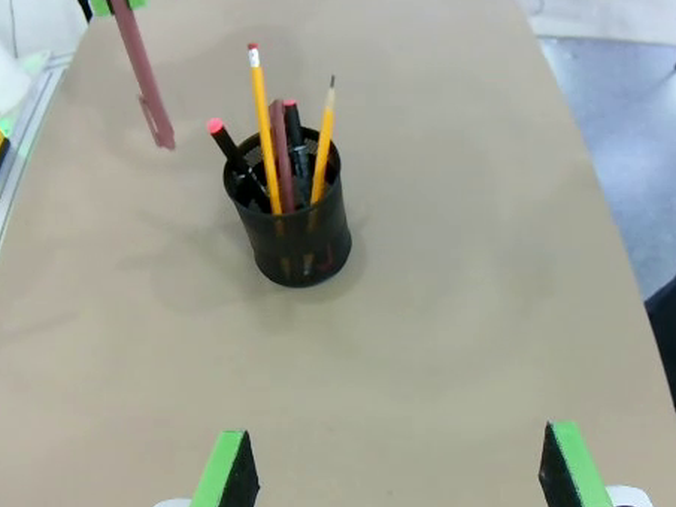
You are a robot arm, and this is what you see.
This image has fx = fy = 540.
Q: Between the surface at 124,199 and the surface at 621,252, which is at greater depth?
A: The surface at 124,199.
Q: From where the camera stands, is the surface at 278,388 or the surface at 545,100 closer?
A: The surface at 278,388.
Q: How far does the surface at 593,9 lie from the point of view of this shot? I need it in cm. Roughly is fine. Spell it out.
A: Two hundred seventeen centimetres.
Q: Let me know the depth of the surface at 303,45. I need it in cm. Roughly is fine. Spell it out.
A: Sixty-one centimetres.
